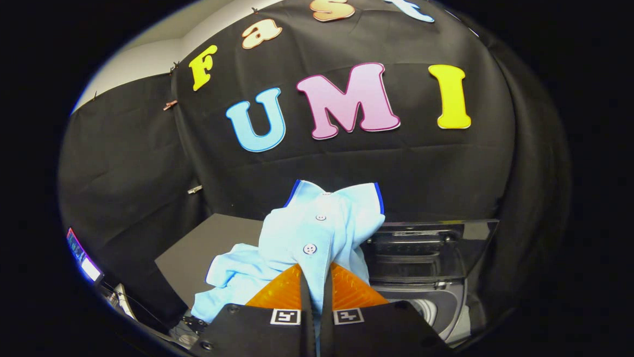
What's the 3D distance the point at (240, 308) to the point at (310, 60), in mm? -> roughly 799mm
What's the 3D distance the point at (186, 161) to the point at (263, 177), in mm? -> roughly 660mm
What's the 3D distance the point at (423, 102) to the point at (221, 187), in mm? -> roughly 1235mm
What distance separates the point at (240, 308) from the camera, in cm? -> Roughly 5.8cm from the viewpoint.
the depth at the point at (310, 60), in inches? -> Close to 22.2in.
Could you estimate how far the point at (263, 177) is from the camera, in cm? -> Roughly 91.1cm from the viewpoint.
